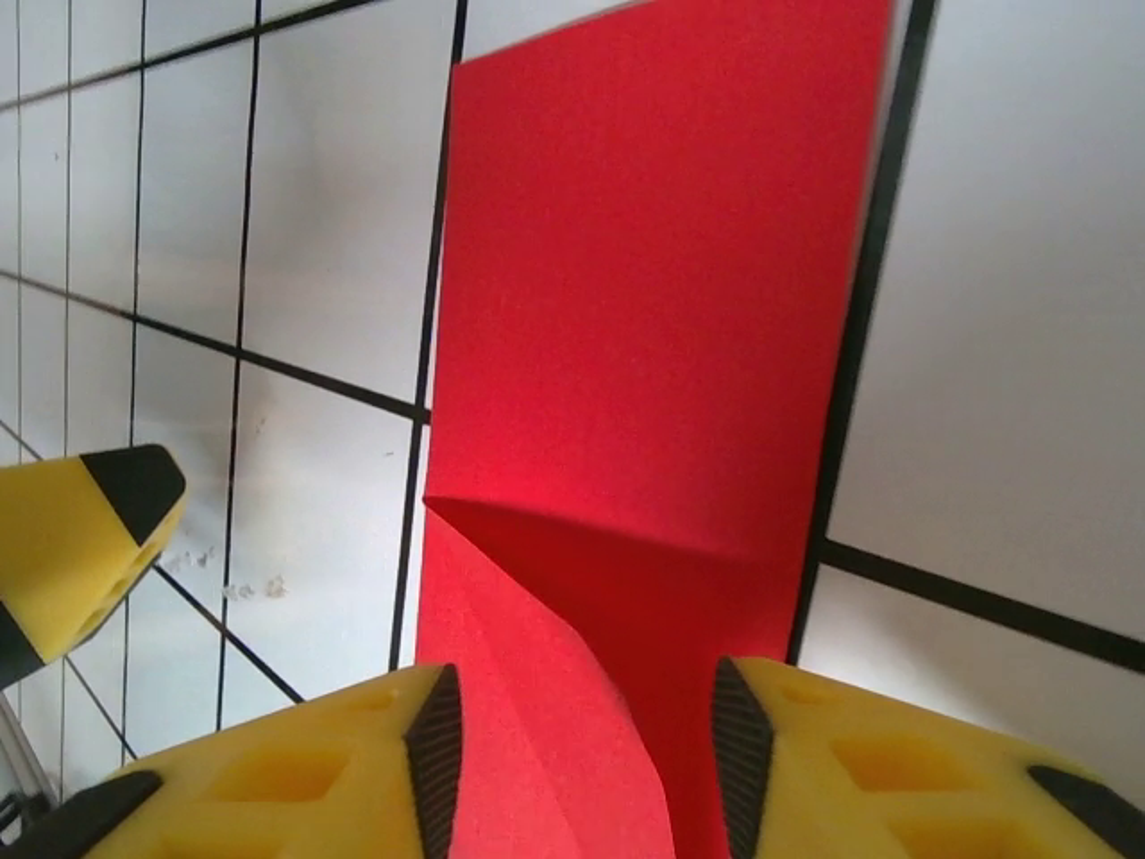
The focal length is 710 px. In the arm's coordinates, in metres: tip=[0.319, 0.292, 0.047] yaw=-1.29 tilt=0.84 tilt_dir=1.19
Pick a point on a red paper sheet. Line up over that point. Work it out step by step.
Red paper sheet: at (657, 160)
Where the gripper would land: (720, 641)
Error right in the image ≈ -0.008 m
Error up in the image ≈ 0.083 m
Image right, in the arm's axes = (cos(yaw), sin(yaw)) = (cos(-1.29), sin(-1.29)) = (0.277, -0.961)
Image up, in the arm's axes = (-sin(yaw), cos(yaw)) = (0.961, 0.277)
Move = error right × image right + error up × image up = -0.008 × (0.277, -0.961) + 0.083 × (0.961, 0.277) = (0.078, 0.031) m
Goal = tip + move = (0.319, 0.292) + (0.078, 0.031) = (0.397, 0.323) m
Distance to move = √(0.078² + 0.031²) = 0.084 m
Lined up to begin with (within 0.02 m)? 0.084 ≥ 0.02, so no
